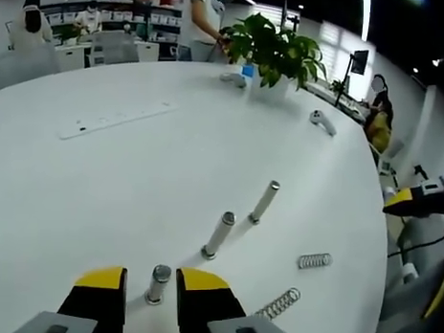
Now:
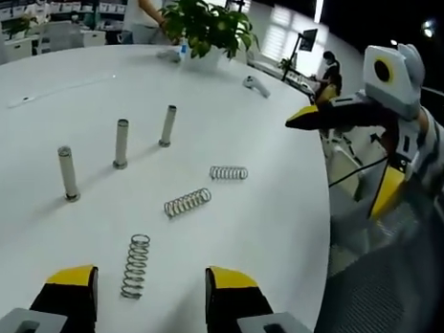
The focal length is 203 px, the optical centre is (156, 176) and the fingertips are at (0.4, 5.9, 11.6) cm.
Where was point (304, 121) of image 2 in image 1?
[399, 207]
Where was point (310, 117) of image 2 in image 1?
[405, 204]
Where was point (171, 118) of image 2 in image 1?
[271, 196]
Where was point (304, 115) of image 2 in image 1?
[401, 202]
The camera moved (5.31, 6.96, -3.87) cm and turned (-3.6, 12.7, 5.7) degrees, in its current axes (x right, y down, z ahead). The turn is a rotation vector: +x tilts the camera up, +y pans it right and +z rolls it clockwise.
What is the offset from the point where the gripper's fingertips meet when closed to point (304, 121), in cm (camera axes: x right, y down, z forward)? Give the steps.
Match in image 1: (399, 207)
Lens distortion: too large to triangulate
Depth by eye ≈ 18.7 cm
Right of the camera ≈ 17.7 cm
Down from the camera ≈ -6.6 cm
From the fingertips = (right, down, depth) - fingertips = (17.7, -6.6, 18.7) - (0.4, 5.9, 11.6) = (17.3, -12.5, 7.1) cm
Between the fingers? no
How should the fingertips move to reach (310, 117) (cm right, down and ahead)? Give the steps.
Match in image 1: (405, 204)
Lens distortion: too large to triangulate
Depth by eye ≈ 18.2 cm
Right of the camera ≈ 18.4 cm
Down from the camera ≈ -7.1 cm
From the fingertips = (right, down, depth) - fingertips = (18.4, -7.1, 18.2) - (0.4, 5.9, 11.6) = (18.0, -13.0, 6.6) cm
Between the fingers? no
